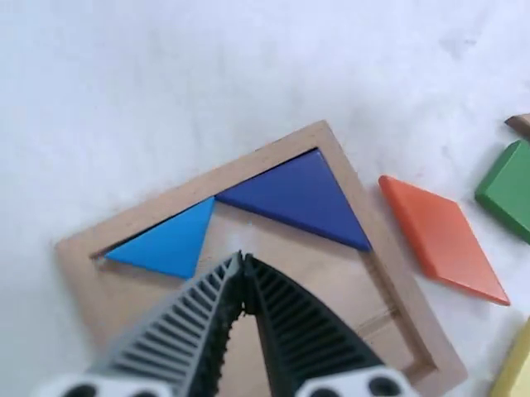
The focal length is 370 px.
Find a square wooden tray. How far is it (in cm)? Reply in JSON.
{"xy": [370, 289], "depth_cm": 15.1}
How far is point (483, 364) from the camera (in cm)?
15.2
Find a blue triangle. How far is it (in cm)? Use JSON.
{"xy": [299, 193], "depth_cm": 14.9}
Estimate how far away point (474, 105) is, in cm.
17.4
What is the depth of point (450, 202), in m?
0.157
